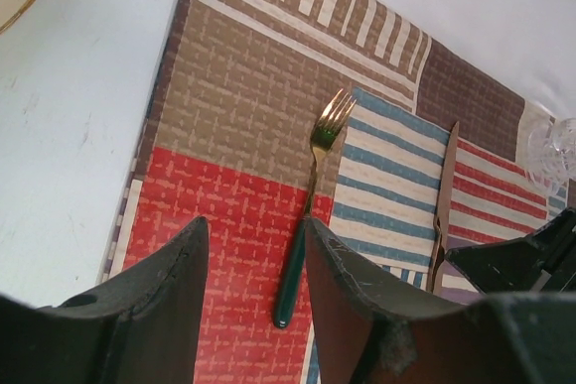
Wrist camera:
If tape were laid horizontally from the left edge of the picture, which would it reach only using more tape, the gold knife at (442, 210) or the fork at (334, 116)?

the gold knife

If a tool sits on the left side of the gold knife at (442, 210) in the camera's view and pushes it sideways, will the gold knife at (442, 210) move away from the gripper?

yes

